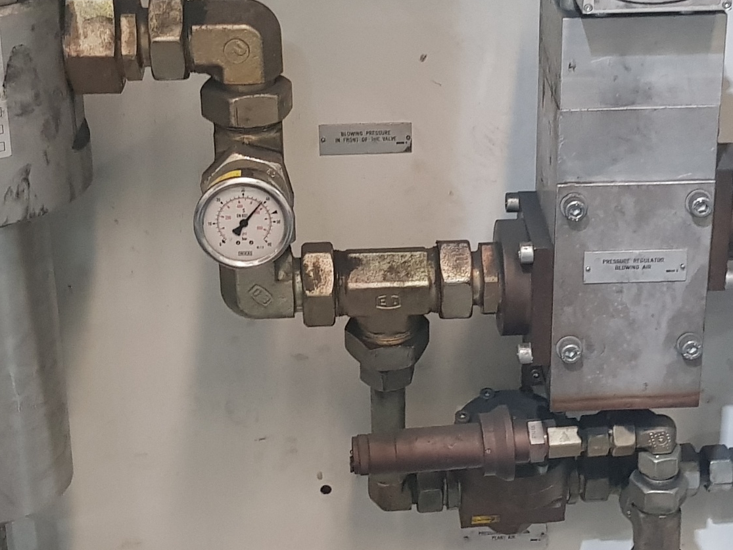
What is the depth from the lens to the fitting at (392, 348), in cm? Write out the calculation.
Opposite edges: (344, 343), (428, 343)
Physical size across the view ≈ 6.6 cm
Apparent size = 428 - 344 = 84 px
Focal length ≈ 1610 px
Distance from the camera = focal length * physical size / apparent size = 1610 * 6.6 / 84 = 126.5 cm
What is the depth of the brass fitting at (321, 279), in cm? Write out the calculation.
Opposite edges: (316, 242), (319, 326)
Physical size across the view ≈ 6.4 cm
Apparent size = sqrt((319 - 316)^2 + (326 - 242)^2) = 84 px
Distance from the camera = focal length * physical size / apparent size = 1610 * 6.4 / 84 = 122.7 cm
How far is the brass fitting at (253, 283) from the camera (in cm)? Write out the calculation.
Opposite edges: (219, 284), (297, 284)
Physical size across the view ≈ 5.8 cm
Apparent size = 297 - 219 = 78 px
Distance from the camera = focal length * physical size / apparent size = 1610 * 5.8 / 78 = 119.7 cm
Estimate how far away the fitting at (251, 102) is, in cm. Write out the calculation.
Opposite edges: (200, 104), (291, 101)
Physical size across the view ≈ 6.7 cm
Apparent size = sqrt((291 - 200)^2 + (104 - 101)^2) = 91 px
Distance from the camera = focal length * physical size / apparent size = 1610 * 6.7 / 91 = 118.5 cm
